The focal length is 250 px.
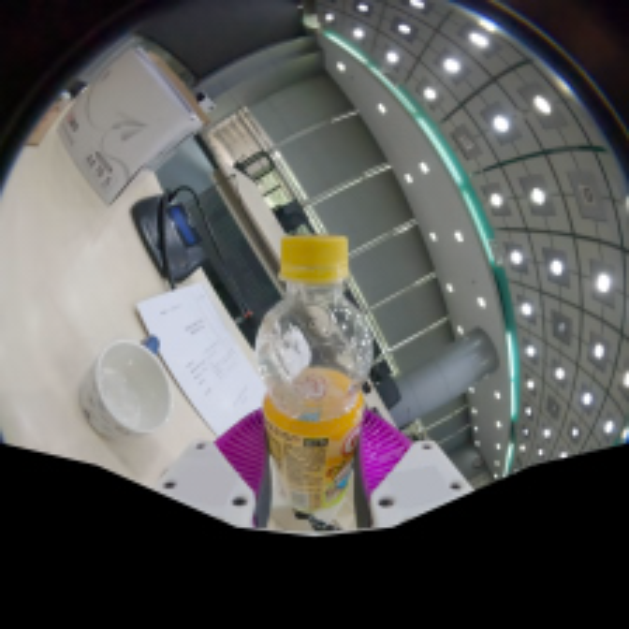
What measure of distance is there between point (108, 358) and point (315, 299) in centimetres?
22.7

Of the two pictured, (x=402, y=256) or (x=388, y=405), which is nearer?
(x=388, y=405)

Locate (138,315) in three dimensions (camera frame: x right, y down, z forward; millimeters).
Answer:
(-265, 3, 300)

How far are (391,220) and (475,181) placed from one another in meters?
2.801

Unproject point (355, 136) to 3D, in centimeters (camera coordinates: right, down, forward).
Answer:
(82.7, -363.7, 400.1)

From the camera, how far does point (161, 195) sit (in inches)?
16.28

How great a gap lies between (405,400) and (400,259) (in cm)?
307.5

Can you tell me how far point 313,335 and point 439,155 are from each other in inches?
142.23

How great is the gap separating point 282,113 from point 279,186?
5.676 ft

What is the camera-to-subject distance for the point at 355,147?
162.31 inches

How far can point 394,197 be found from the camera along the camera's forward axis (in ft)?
15.252

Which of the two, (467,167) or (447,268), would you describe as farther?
(447,268)

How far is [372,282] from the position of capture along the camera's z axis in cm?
550.6

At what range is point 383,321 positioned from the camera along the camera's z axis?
5.964 metres

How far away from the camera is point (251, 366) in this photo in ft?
1.726

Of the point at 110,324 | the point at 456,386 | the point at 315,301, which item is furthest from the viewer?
the point at 456,386

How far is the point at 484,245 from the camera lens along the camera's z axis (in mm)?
2834

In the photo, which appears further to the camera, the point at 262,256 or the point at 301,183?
the point at 301,183

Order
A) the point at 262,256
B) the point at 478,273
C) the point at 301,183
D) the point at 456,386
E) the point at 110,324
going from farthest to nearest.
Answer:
the point at 301,183 → the point at 456,386 → the point at 478,273 → the point at 262,256 → the point at 110,324

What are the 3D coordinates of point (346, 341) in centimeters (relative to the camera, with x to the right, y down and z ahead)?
(1.3, 1.1, 9.8)

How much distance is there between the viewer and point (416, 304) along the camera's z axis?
19.004ft

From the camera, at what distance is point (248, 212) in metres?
1.432

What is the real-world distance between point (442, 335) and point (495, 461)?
5577mm
